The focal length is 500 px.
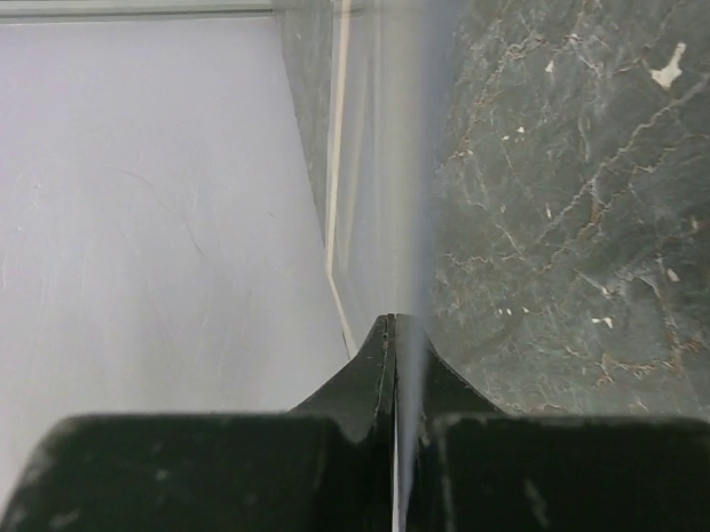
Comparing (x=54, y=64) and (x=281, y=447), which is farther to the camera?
(x=54, y=64)

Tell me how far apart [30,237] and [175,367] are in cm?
22.3

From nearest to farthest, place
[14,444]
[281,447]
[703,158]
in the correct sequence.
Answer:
[281,447]
[703,158]
[14,444]

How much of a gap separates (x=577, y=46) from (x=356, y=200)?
27.5cm

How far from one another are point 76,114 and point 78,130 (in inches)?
0.78

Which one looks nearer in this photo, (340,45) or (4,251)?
(340,45)

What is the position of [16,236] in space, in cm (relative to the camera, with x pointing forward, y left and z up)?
(60.6, 38.6, 3.4)

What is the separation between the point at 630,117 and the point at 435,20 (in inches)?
4.93

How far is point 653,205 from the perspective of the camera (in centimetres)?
12.6

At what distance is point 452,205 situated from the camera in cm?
24.4

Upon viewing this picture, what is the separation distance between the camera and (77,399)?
23.83 inches

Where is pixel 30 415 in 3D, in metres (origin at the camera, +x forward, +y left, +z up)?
(0.594, 0.365, -0.170)

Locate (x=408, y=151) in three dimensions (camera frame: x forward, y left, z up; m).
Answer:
(0.285, -0.032, 0.066)

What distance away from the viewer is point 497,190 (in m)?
0.200

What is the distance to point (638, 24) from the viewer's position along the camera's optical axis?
0.120 meters

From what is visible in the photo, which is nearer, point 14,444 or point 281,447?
point 281,447

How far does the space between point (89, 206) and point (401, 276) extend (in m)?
0.455

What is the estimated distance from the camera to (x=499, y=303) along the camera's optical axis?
8.52 inches

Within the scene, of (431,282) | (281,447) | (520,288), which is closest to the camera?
(281,447)

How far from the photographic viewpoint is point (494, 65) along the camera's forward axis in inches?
7.31

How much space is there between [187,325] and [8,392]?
0.651 ft

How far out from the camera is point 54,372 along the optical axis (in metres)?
0.603

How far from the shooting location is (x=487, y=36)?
186 millimetres
